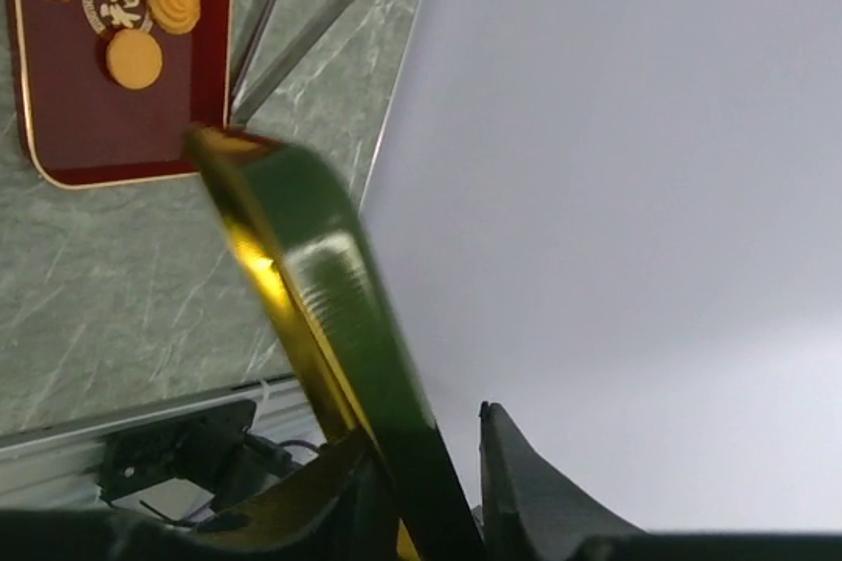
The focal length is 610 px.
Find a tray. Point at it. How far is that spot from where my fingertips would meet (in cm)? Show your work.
Where the fingertips would meet: pixel (445, 410), depth ≈ 14.9 cm
Tray: pixel (84, 134), depth ≈ 42.3 cm
Forward = object depth - fingertip depth = 42.3 - 14.9 = 27.4 cm
Right of the fingertips ≈ -26.6 cm
Down from the fingertips ≈ -16.2 cm
Total distance = sqrt(forward^2 + right^2 + down^2) = sqrt(27.4^2 + (-26.6)^2 + (-16.2)^2) = 41.5 cm
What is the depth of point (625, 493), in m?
0.792
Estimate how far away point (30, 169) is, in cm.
40.3
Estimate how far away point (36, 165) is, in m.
0.387
